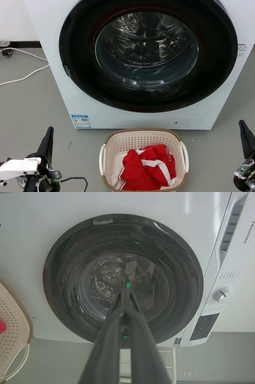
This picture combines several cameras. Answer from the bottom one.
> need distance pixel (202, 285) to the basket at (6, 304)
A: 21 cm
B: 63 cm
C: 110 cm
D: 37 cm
B
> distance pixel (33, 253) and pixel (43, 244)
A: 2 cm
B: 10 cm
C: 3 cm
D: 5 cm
D
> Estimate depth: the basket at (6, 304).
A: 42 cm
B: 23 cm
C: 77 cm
A
